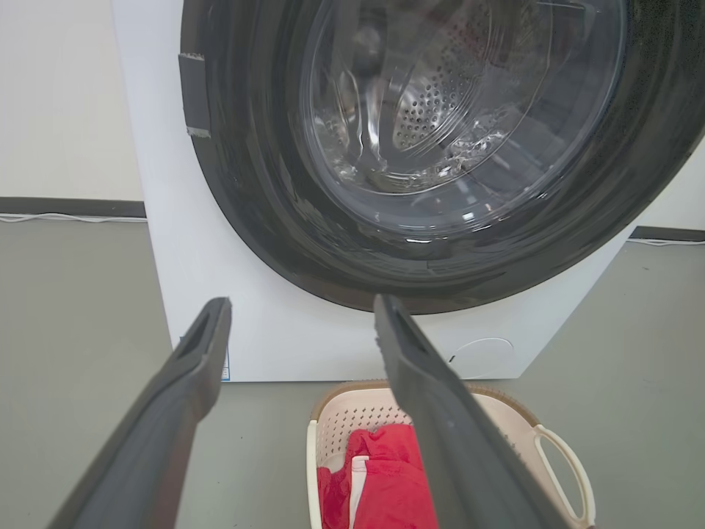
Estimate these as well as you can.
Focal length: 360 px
Distance of the surface at (535, 422) from the lens?
Approx. 18.9 inches
Where along the depth axis is the surface at (53, 179), counting from the camera?
Approx. 33.8 inches
what is distance of the surface at (348, 338) to the camera
Approx. 21.2 inches
Tell me the distance between the camera and the surface at (666, 508).
Approx. 22.3 inches
the depth at the basket at (345, 427)?
Approx. 19.6 inches
Camera-to-surface at (24, 406) range?
Approx. 19.4 inches
Using depth, how far is the surface at (53, 179) from the basket at (345, 427)?
Approx. 38.9 inches
